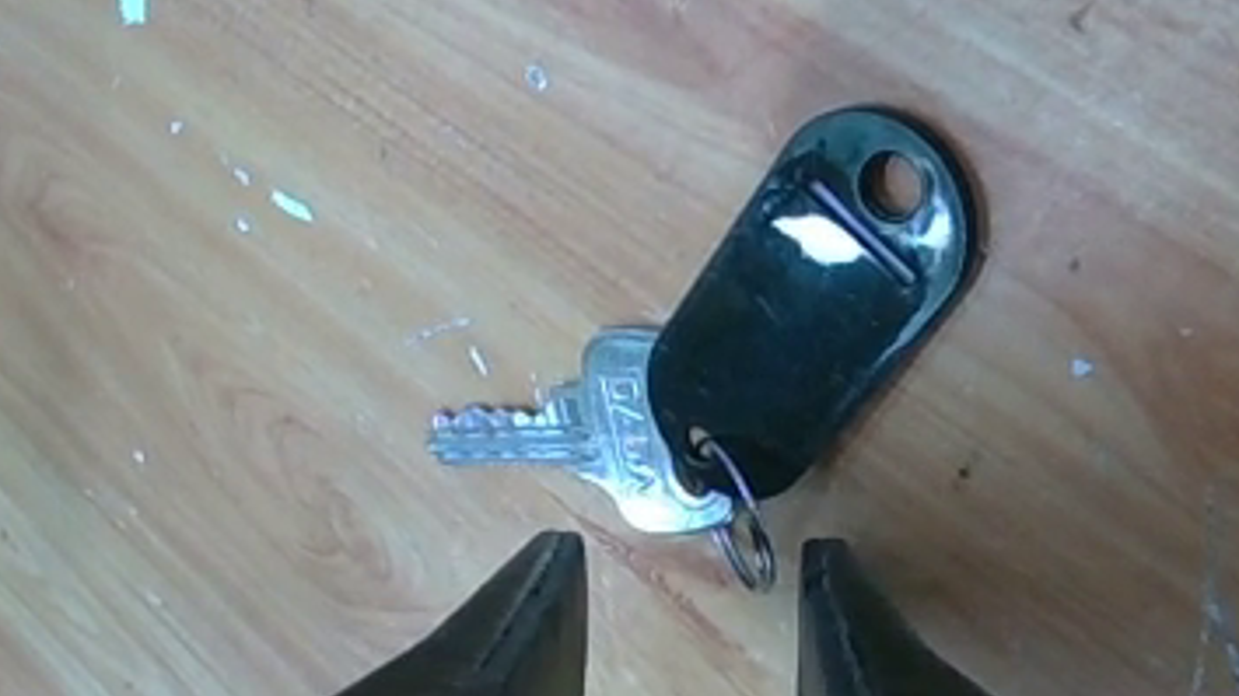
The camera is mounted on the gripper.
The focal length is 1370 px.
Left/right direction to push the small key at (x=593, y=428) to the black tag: right.
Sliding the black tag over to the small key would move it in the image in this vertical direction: down.
